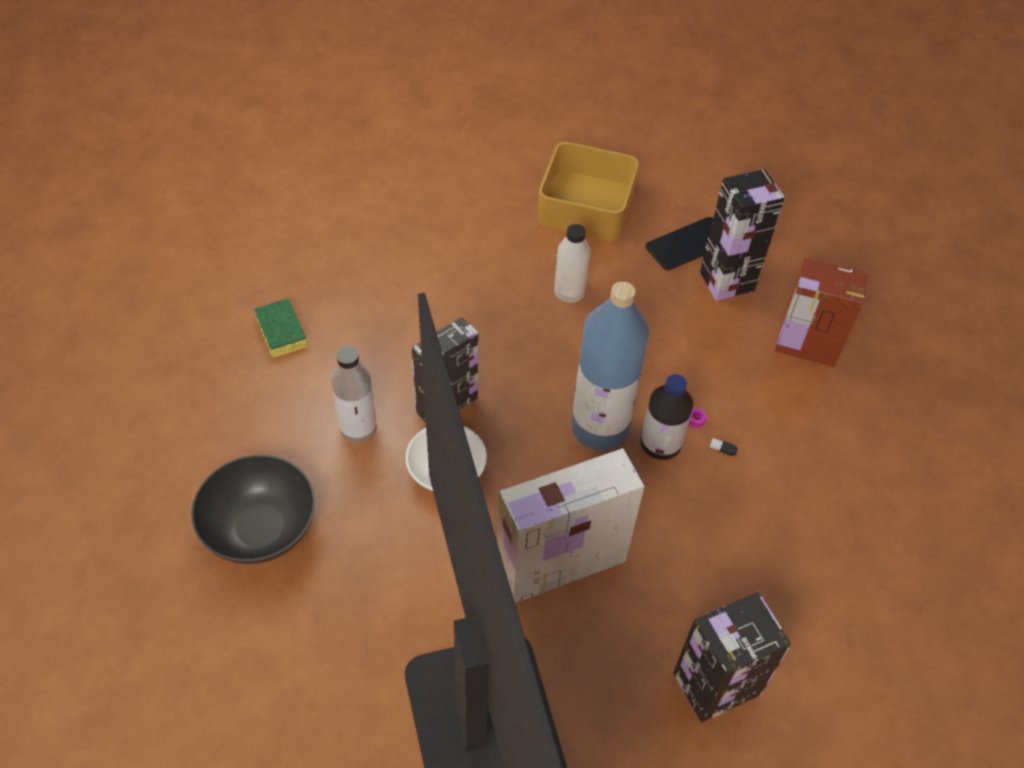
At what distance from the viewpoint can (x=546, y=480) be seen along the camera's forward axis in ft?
4.37

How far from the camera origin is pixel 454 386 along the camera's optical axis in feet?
5.19

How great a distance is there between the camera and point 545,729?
2.777ft

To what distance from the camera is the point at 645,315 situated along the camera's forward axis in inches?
69.47

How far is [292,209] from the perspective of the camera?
6.183 ft

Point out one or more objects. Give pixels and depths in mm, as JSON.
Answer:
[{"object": "bottle", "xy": [609, 370], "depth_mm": 1447}]

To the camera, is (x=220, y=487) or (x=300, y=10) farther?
(x=300, y=10)

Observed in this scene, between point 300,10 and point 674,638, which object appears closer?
point 674,638

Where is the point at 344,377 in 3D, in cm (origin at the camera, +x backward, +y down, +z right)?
(-148.7, -0.9, -23.2)

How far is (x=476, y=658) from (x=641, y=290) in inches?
33.50

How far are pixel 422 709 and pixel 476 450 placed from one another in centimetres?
38.8

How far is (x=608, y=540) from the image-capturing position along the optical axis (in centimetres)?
141.7

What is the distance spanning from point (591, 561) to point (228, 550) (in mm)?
496

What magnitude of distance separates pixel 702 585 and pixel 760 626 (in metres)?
0.22

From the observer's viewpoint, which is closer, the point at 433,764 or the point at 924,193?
the point at 433,764

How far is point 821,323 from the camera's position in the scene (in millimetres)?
1645

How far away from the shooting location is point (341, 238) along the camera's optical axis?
184.7cm

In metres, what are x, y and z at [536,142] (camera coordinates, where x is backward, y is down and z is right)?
(-2.007, -0.451, 0.046)
